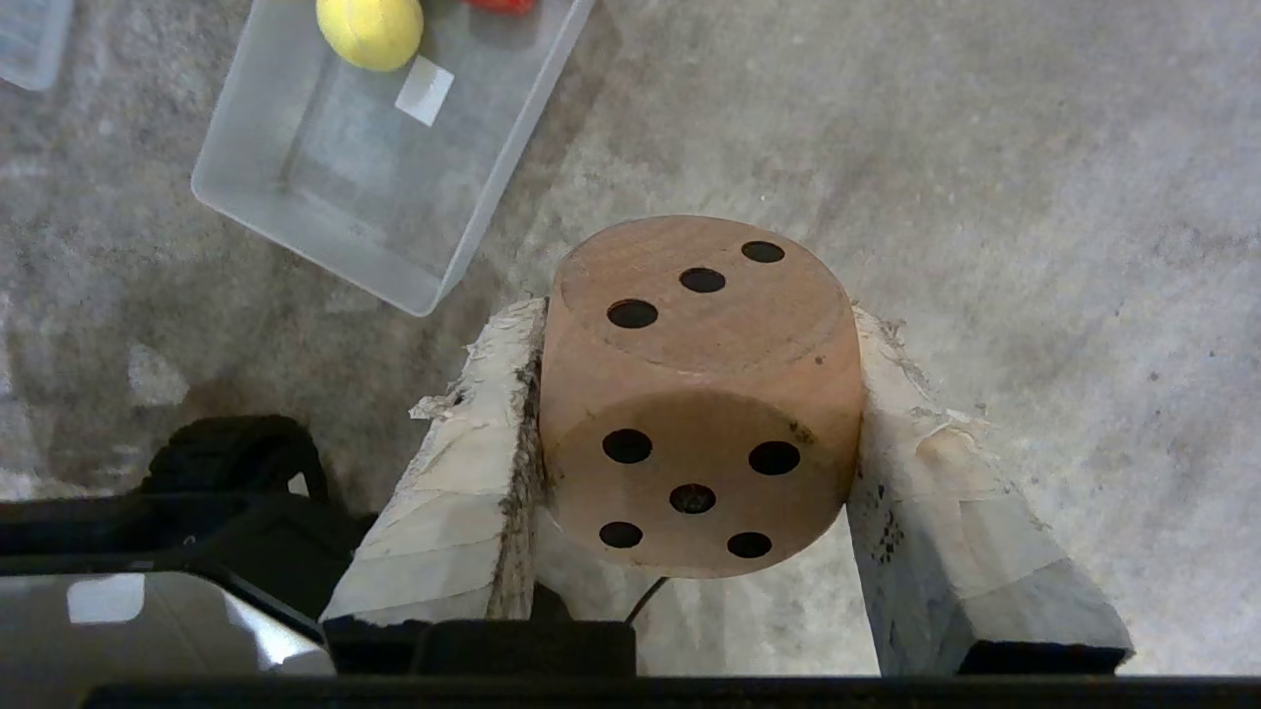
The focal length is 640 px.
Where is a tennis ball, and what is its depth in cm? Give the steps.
Pixel: (387, 32)
Endpoints: (324, 35), (420, 35)
Size in pixels = 420 - 324 = 96 px
Actual size: about 6.1 cm
Depth = focal length * actual size / size in pixels = 640 * 6.1 / 96 = 40.7 cm
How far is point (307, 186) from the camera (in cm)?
50.2
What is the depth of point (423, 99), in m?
0.481
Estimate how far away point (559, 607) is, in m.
0.561
